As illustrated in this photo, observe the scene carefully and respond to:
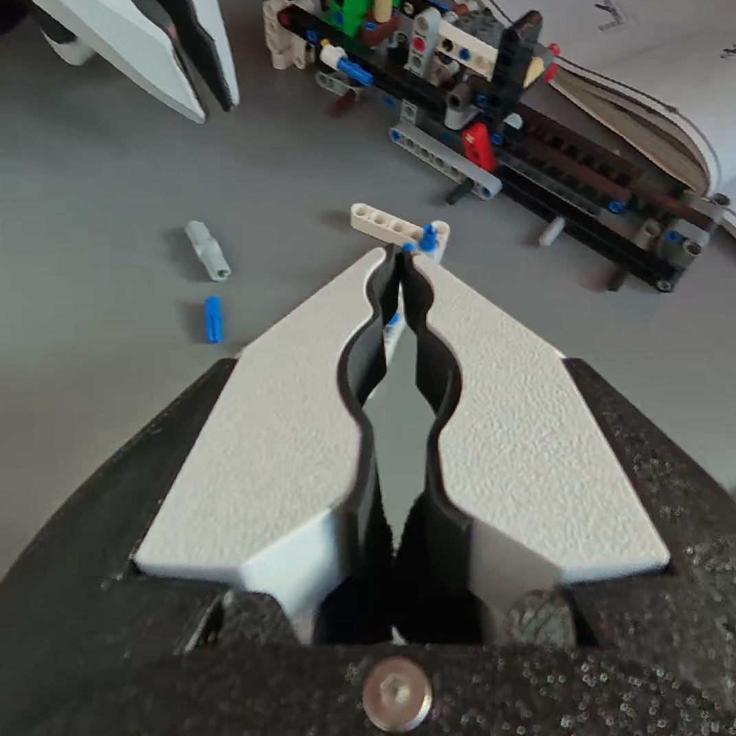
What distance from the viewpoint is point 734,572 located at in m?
0.06

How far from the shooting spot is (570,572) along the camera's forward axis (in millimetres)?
65

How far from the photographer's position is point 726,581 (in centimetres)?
6.2

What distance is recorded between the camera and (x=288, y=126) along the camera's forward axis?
0.24m

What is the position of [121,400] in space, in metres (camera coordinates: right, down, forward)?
(-0.077, 0.008, 0.183)

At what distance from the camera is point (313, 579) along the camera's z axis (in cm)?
7.4

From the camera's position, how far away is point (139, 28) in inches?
6.93

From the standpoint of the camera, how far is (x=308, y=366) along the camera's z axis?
95mm

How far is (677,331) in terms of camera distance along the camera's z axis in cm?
20.5

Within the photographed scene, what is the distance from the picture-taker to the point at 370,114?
0.805ft

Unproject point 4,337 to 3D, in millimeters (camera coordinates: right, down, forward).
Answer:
(-117, -12, 190)

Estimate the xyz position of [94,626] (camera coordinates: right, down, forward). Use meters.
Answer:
(-0.028, 0.026, 0.064)
